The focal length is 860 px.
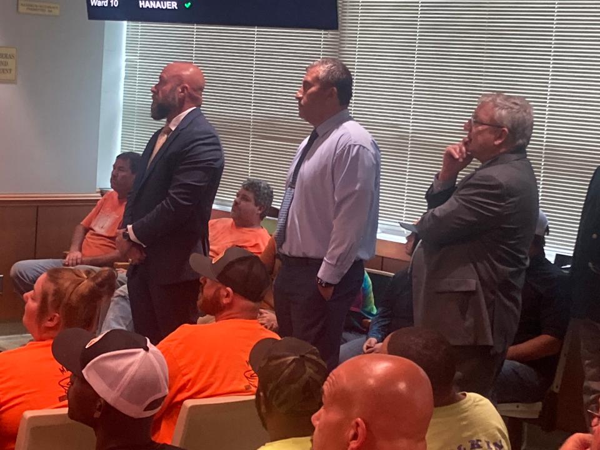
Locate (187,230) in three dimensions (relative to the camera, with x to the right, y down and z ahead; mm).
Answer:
(-474, 25, 3598)

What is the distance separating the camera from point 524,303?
3.59 m

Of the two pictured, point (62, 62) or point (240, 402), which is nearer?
point (240, 402)

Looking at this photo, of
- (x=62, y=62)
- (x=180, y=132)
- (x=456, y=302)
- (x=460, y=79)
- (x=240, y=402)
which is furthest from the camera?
(x=62, y=62)

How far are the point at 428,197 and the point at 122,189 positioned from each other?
2566mm

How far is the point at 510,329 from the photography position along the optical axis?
2.93m

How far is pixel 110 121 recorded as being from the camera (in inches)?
237

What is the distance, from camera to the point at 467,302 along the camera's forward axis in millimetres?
2855

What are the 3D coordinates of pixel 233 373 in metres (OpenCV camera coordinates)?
(-0.18, 0.41, 2.37)

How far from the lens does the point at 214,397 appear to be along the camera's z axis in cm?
230

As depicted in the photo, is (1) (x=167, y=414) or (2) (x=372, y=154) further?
(2) (x=372, y=154)

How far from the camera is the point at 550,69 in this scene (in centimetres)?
400

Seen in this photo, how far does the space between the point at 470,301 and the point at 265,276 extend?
0.69 metres

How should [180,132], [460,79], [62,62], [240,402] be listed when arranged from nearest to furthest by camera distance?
1. [240,402]
2. [180,132]
3. [460,79]
4. [62,62]

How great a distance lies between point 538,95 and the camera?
4035 millimetres

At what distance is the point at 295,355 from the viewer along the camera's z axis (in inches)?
73.0

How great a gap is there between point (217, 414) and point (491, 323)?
1.14 meters

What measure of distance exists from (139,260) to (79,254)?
1647 millimetres

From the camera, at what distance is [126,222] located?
3658mm

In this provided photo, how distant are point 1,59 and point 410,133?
2.56 m

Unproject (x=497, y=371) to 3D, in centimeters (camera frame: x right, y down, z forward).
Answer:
(68, 51, 297)

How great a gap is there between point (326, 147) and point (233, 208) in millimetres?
1613

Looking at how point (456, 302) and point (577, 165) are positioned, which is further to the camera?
point (577, 165)
